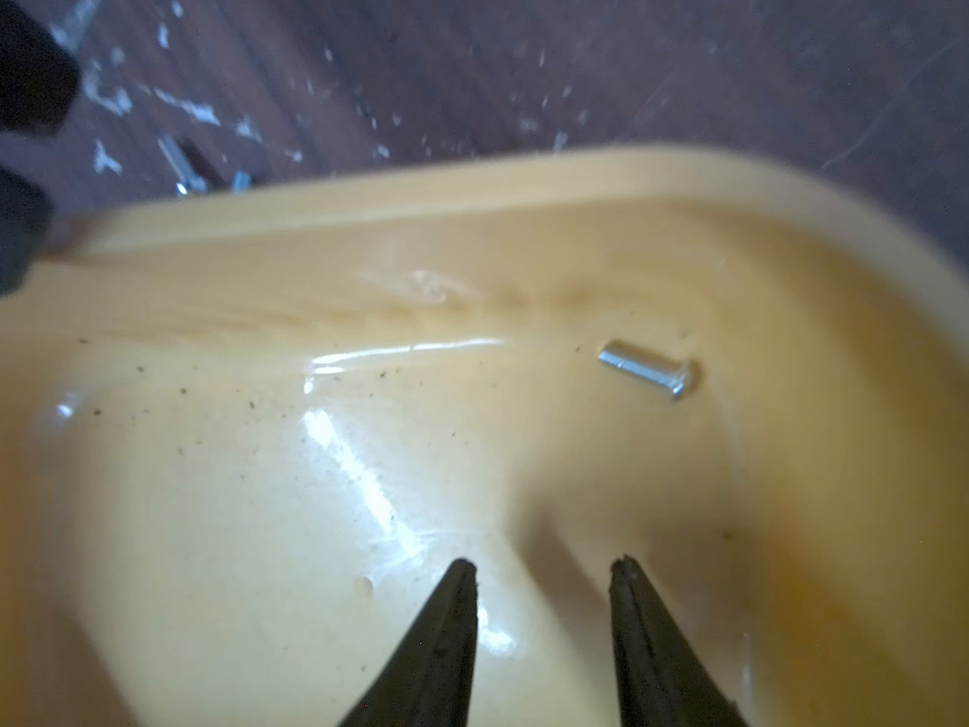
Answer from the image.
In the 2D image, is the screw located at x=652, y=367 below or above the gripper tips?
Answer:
In the 2D image, the screw located at x=652, y=367 is above the gripper tips.
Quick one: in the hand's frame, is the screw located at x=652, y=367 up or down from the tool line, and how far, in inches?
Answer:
Move the gripper 1.5 in up.
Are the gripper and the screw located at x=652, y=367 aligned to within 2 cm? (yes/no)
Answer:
no
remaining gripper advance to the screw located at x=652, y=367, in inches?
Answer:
1.3 in in the pointing direction.
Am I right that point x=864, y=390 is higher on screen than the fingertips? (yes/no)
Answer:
Yes.
